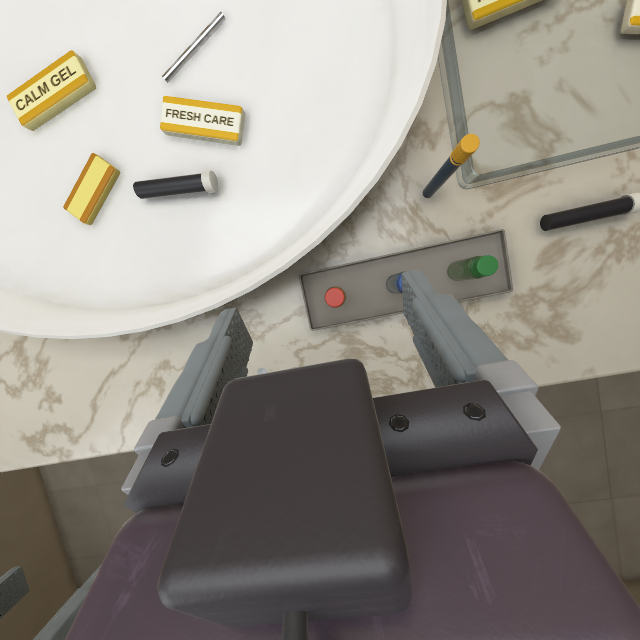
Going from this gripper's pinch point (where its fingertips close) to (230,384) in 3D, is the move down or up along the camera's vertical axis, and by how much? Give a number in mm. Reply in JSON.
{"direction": "down", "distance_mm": 20}

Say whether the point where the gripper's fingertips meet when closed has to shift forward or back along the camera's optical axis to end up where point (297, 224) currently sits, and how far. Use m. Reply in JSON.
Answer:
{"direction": "forward", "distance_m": 0.239}

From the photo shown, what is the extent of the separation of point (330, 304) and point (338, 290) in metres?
0.020

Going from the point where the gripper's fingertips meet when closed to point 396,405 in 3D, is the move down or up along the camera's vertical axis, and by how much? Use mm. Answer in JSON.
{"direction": "down", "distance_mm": 28}

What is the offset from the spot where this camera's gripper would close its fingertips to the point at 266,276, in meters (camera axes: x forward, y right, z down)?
(0.173, -0.068, -0.048)

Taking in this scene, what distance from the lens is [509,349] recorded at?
401 millimetres

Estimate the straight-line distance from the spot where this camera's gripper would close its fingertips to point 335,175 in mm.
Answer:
306

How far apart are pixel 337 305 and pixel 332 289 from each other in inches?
0.81

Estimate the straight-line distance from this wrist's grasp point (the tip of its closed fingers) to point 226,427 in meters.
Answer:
0.114

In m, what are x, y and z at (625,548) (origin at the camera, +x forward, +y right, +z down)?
(1.318, 1.515, 1.133)

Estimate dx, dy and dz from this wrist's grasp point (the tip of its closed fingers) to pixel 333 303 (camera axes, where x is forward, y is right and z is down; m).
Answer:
(0.168, 0.016, -0.014)

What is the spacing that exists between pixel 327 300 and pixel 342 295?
0.019 meters

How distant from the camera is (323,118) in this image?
14.93 inches

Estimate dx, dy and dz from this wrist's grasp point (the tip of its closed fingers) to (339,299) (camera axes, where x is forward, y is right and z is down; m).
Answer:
(0.167, 0.023, -0.019)

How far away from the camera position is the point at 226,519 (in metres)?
0.036

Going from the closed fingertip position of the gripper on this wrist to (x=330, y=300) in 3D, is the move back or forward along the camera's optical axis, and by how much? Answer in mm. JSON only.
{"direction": "forward", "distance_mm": 168}

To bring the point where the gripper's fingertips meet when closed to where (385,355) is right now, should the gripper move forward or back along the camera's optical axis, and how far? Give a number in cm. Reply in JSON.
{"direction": "forward", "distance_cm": 26.0}

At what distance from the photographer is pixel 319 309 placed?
416 millimetres

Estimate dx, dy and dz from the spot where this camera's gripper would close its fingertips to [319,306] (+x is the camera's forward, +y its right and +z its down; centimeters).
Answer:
(25.7, -0.2, -1.5)

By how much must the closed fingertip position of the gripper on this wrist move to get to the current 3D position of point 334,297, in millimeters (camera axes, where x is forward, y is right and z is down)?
(167, 17, -22)
